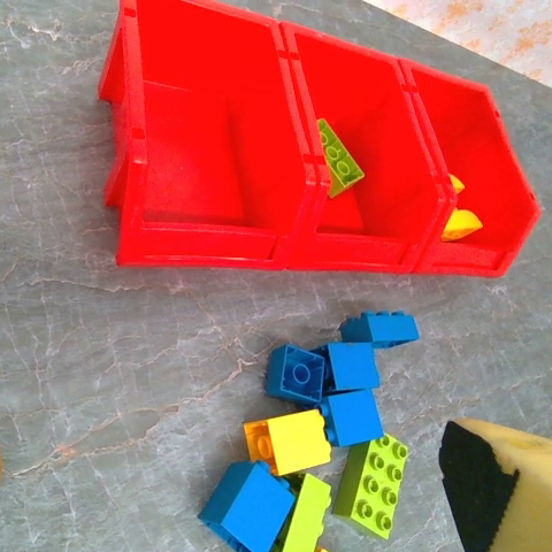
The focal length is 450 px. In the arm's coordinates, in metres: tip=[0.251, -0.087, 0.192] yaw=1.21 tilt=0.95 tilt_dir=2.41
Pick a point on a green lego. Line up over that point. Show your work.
Green lego: at (375, 462)
Where the gripper would land: (70, 463)
Offset right in the image ≈ 0.193 m
Offset up in the image ≈ -0.001 m
Image right, in the arm's axes = (cos(yaw), sin(yaw)) = (cos(1.21), sin(1.21)) = (0.353, 0.936)
Image up, in the arm's axes = (-sin(yaw), cos(yaw)) = (-0.936, 0.353)
Move = offset right × image right + offset up × image up = 0.193 × (0.353, 0.936) + (-0.001) × (-0.936, 0.353) = (0.069, 0.180) m
New position = tip + move = (0.251, -0.087) + (0.069, 0.180) = (0.320, 0.093) m
Distance to move = √(0.069² + 0.180²) = 0.193 m
Lined up before the move (within 0.02 m)? 0.193 ≥ 0.02, so no
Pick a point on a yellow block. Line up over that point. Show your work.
Yellow block: at (289, 442)
Where the gripper would land: (70, 463)
Offset right in the image ≈ 0.121 m
Offset up in the image ≈ 0.011 m
Image right, in the arm's axes = (cos(yaw), sin(yaw)) = (cos(1.21), sin(1.21)) = (0.353, 0.936)
Image up, in the arm's axes = (-sin(yaw), cos(yaw)) = (-0.936, 0.353)
Move = offset right × image right + offset up × image up = 0.121 × (0.353, 0.936) + 0.011 × (-0.936, 0.353) = (0.032, 0.117) m
New position = tip + move = (0.251, -0.087) + (0.032, 0.117) = (0.283, 0.030) m
Distance to move = √(0.032² + 0.117²) = 0.121 m
Lined up before the move (within 0.02 m)? 0.121 ≥ 0.02, so no
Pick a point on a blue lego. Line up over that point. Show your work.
Blue lego: at (247, 508)
Where the gripper would land: (70, 463)
Offset right in the image ≈ 0.091 m
Offset up in the image ≈ -0.023 m
Image right, in the arm's axes = (cos(yaw), sin(yaw)) = (cos(1.21), sin(1.21)) = (0.353, 0.936)
Image up, in the arm's axes = (-sin(yaw), cos(yaw)) = (-0.936, 0.353)
Move = offset right × image right + offset up × image up = 0.091 × (0.353, 0.936) + (-0.023) × (-0.936, 0.353) = (0.054, 0.077) m
New position = tip + move = (0.251, -0.087) + (0.054, 0.077) = (0.305, -0.010) m
Distance to move = √(0.054² + 0.077²) = 0.094 m
Lined up before the move (within 0.02 m)? 0.094 ≥ 0.02, so no
